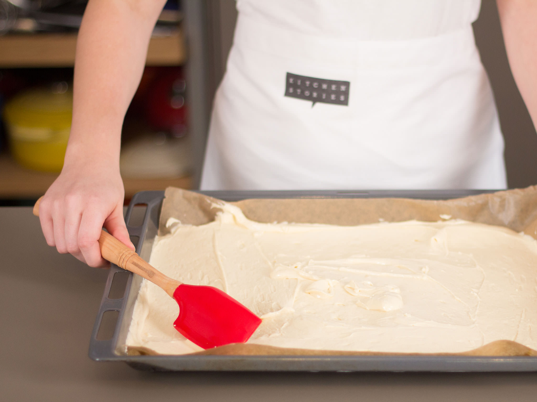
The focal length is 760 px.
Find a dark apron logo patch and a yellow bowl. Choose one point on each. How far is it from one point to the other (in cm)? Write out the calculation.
Dark apron logo patch: at (317, 89), depth: about 104.3 cm
Yellow bowl: at (39, 127), depth: about 164.7 cm
Gap in the image plane: about 56.3 cm
Depth gap = 164.7 - 104.3 = 60.4 cm
Total distance = sqrt(gap in the image plane^2 + depth gap^2) = sqrt(56.3^2 + 60.4^2) = 82.6 cm
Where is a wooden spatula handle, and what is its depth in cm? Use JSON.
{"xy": [129, 260], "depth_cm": 81.8}
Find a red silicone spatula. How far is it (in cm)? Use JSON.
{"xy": [193, 301], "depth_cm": 79.4}
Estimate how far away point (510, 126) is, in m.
1.857
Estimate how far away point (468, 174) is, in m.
1.108
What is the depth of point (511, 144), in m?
1.874
